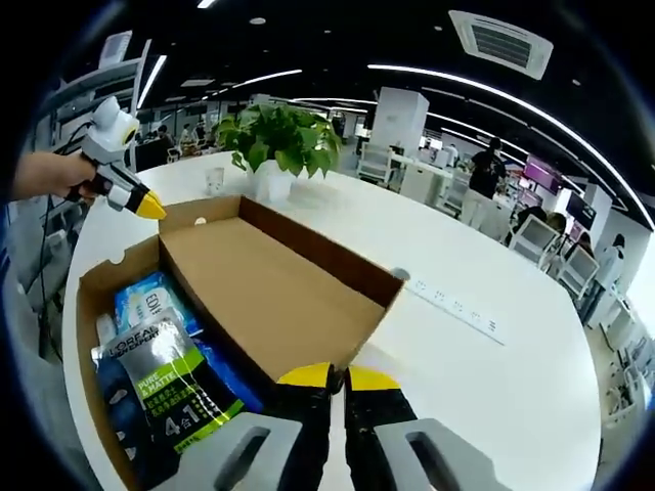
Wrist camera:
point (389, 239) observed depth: 0.520 m
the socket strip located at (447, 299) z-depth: 0.365 m
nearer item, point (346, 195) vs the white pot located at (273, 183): the white pot located at (273, 183)
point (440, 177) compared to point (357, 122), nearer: point (440, 177)
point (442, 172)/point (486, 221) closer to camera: point (486, 221)
